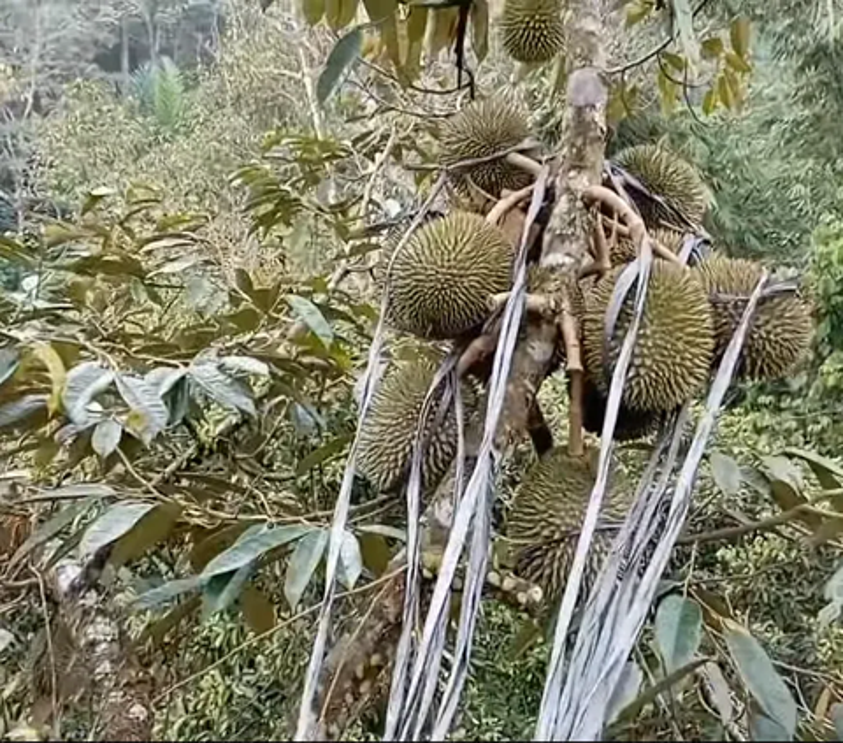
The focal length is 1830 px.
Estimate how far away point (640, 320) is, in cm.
266.8
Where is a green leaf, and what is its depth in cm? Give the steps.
Location: (761, 677)
Opposite edges: (726, 619), (794, 731)
Size in pixels = √((794 − 726)² + (731 − 619)²) = 131 px
Physical size ≈ 17.4 cm
Depth = focal length × physical size / size in pixels = 1830 × 17.4 / 131 = 243.1 cm
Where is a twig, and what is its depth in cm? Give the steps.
Location: (273, 631)
Opposite edges: (153, 699), (404, 566)
Size in pixels = √((404 − 153)² + (699 − 566)²) = 284 px
Physical size ≈ 41.1 cm
Depth = focal length × physical size / size in pixels = 1830 × 41.1 / 284 = 264.8 cm
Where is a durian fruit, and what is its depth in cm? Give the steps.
Location: (559, 519)
Opposite edges: (540, 585), (587, 452)
Size in pixels = √((587 − 540)² + (585 − 452)²) = 141 px
Physical size ≈ 21.0 cm
Depth = focal length × physical size / size in pixels = 1830 × 21.0 / 141 = 272.6 cm
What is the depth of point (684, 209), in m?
3.095
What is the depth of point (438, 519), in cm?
272.0
